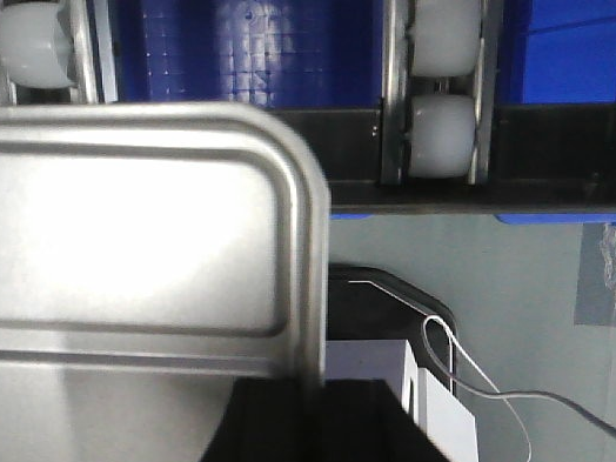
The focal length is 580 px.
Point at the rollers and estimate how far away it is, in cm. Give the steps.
Pixel: (444, 118)
Endpoints: (409, 135), (474, 135)
Size in the image = 474 - 409 = 65 px
Real size ≈ 2.4 cm
Depth = focal length · real size / size in the image = 580 · 2.4 / 65 = 21.4 cm
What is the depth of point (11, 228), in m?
0.12
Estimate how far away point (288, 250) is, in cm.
12.1
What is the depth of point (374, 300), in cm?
88.6
